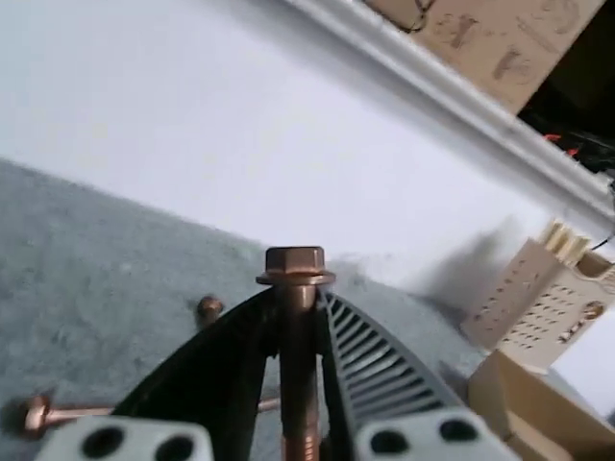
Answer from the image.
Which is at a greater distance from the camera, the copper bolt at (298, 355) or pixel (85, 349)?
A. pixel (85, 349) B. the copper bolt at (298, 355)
A

